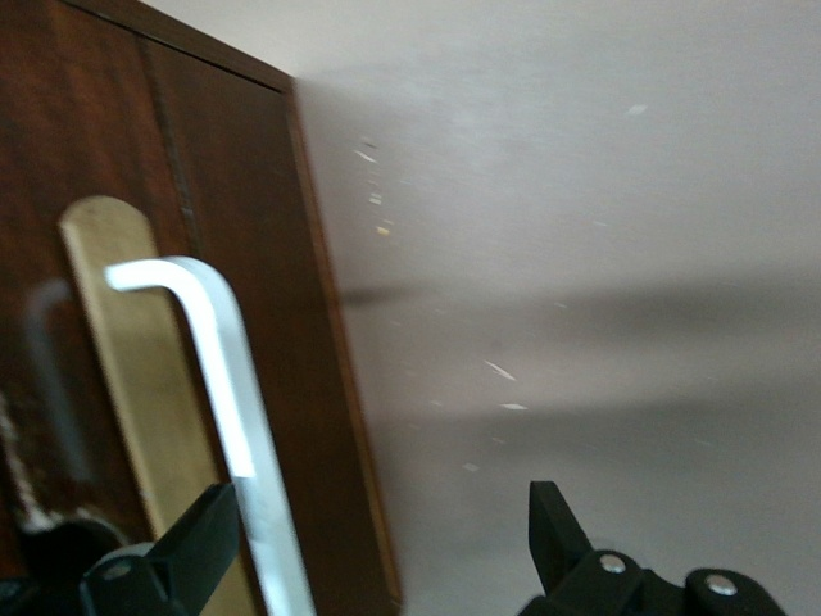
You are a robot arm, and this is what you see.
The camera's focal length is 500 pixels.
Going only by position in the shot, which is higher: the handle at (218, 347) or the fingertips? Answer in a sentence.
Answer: In the shot, the handle at (218, 347) appears higher than the fingertips.
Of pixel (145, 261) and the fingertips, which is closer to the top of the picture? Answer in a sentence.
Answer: Pixel (145, 261) is nearer the top of the picture than the fingertips.
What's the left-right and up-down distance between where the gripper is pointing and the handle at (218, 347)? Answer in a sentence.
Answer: Move the gripper 0.047 metres to the left and 0.054 metres up.
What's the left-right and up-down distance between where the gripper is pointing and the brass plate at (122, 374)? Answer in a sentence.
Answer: Move the gripper 0.072 metres to the left and 0.047 metres up.
